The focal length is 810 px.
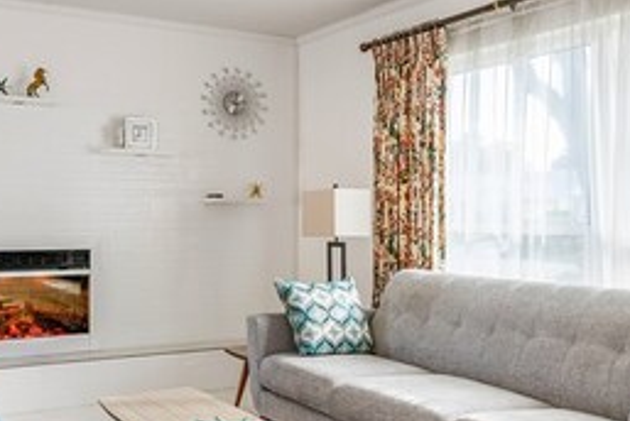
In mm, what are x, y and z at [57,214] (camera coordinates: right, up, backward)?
(-1685, -27, -5319)

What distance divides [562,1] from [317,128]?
2376 mm

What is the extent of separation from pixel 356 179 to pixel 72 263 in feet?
6.45

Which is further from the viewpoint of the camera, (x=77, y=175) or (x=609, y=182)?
(x=77, y=175)

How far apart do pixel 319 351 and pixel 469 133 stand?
1.49 metres

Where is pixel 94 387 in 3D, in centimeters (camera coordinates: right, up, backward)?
(-140, -113, -515)

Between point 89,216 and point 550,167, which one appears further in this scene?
point 89,216

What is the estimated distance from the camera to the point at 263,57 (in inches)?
242

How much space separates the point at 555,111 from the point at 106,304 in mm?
3173

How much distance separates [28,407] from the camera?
4.93 meters

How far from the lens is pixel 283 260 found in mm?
6256

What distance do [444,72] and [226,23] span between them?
5.99 ft

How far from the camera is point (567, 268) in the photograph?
156 inches

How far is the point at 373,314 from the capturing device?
4498 mm

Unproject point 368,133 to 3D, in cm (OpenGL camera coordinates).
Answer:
(36, 51, -542)

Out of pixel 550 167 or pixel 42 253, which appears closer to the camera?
pixel 550 167

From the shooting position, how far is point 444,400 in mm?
3192

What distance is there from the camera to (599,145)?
379 centimetres

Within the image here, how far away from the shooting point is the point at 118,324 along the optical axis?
5.51 m

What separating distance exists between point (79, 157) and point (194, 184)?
845mm

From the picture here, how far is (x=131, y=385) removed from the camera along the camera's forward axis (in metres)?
5.26
